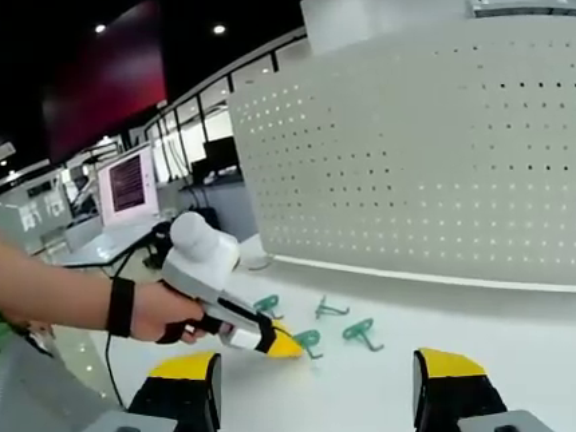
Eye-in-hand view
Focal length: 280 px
Q: I need to know: is the pegboard located at x=446, y=146 nearer the camera than pixel x=437, y=277 is?
A: Yes.
Q: How far back from the lens is pixel x=208, y=22? Round it.
A: 119 inches.
Q: Could you estimate how far pixel x=381, y=244 is from the camera? Round it.
A: 17 inches.
Q: Is the distance from the camera to pixel x=385, y=15 greater than the distance to pixel x=327, y=197?
A: Yes.
Q: At what distance from the camera does pixel x=551, y=226 appear? Round it.
A: 10 inches.
